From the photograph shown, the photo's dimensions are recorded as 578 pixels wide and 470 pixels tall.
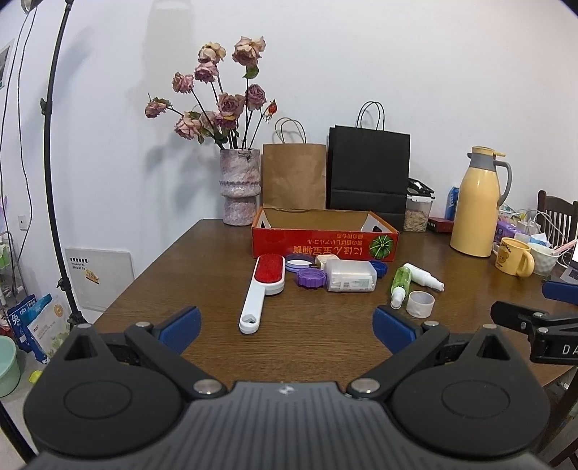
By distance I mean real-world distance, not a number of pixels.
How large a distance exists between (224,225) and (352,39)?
801 mm

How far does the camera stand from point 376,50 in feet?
2.479

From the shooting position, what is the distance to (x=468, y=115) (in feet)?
2.688

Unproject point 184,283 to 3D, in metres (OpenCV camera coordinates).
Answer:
(-0.191, 0.078, 0.469)

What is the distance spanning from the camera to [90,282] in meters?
1.031

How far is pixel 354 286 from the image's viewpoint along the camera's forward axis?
0.449 m

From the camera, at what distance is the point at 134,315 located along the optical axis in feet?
1.186

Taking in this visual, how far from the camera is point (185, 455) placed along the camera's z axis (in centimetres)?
3.5

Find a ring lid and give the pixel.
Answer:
(298, 262)

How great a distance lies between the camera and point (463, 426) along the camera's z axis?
38 mm

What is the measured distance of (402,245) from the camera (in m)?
0.719

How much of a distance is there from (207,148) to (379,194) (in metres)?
0.599

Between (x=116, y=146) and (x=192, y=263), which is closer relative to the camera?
(x=192, y=263)

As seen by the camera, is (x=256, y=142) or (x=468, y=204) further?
(x=256, y=142)

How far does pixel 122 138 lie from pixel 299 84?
0.694m

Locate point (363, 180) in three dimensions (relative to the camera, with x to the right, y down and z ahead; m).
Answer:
(0.234, -0.190, 0.801)

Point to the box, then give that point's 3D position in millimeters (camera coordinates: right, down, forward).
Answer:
(325, 242), at (82, 3, 580)

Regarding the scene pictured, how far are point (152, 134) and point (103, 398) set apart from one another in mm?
1021

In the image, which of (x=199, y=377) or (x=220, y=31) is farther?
(x=220, y=31)

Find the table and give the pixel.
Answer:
(202, 275)
